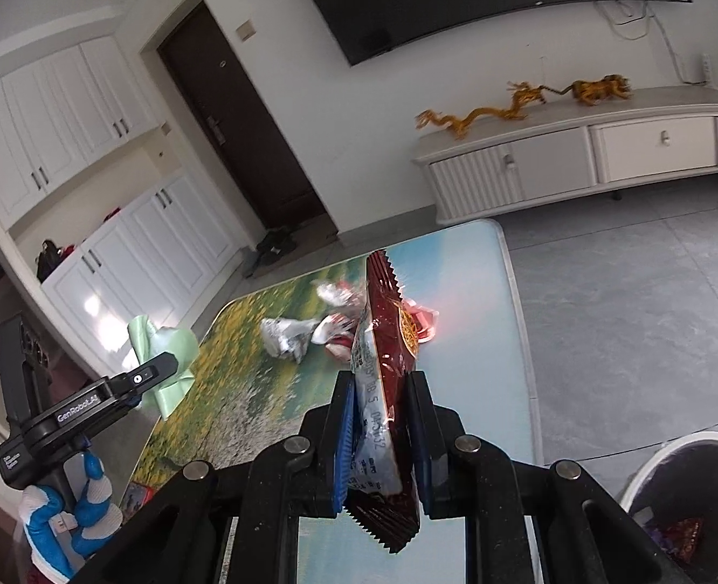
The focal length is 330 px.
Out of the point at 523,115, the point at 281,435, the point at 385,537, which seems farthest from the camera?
the point at 523,115

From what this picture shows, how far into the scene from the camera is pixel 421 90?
1131mm

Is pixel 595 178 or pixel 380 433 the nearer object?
pixel 380 433

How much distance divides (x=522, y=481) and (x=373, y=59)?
1.424m

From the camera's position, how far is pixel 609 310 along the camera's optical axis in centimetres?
71.3

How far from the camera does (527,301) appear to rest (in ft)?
2.955

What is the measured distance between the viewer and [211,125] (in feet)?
7.048

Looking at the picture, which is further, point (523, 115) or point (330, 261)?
point (330, 261)

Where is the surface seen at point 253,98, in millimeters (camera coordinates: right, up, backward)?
(-742, 1326, -1922)

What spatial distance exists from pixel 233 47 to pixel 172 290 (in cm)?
152.5

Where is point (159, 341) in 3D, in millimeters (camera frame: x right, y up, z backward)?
(-160, -39, -229)

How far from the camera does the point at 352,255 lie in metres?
1.672

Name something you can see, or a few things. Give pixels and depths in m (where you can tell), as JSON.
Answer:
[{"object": "round bin", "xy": [704, 510]}, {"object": "white TV cabinet", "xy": [601, 153], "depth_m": 0.836}, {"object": "dark red snack wrapper", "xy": [388, 348], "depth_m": 0.117}]

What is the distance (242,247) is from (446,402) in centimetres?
254.3

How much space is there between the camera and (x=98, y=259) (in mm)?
1509

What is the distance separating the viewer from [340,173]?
4.973ft

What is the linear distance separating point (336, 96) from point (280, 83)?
0.286m

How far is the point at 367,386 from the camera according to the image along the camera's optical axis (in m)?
0.106
